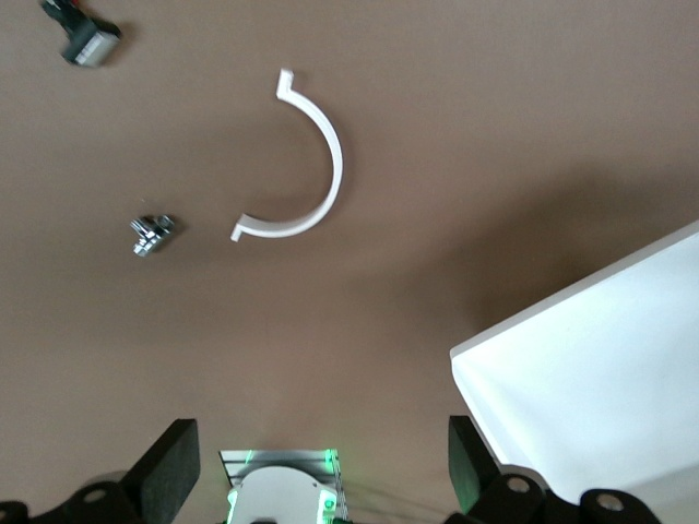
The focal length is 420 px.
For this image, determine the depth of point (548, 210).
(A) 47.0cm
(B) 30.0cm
A

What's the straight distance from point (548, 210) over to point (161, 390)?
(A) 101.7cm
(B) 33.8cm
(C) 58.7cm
C

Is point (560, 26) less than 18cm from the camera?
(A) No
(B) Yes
A

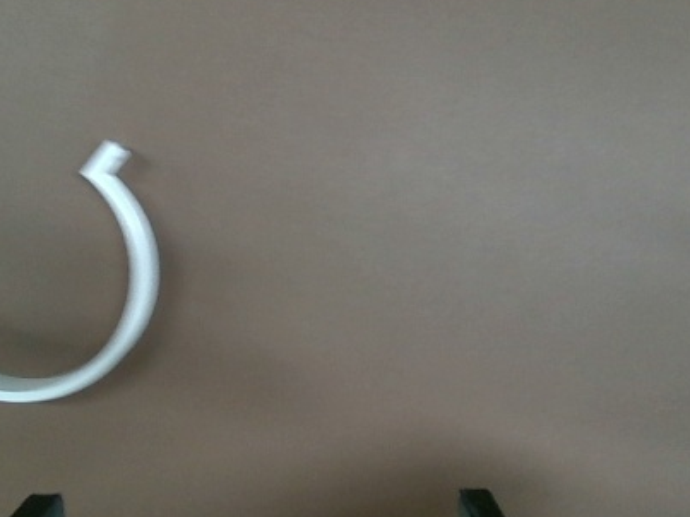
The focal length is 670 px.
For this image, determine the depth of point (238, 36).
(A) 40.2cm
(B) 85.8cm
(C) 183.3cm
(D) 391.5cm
A

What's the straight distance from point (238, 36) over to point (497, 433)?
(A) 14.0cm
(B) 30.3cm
B

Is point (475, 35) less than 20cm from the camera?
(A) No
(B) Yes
A

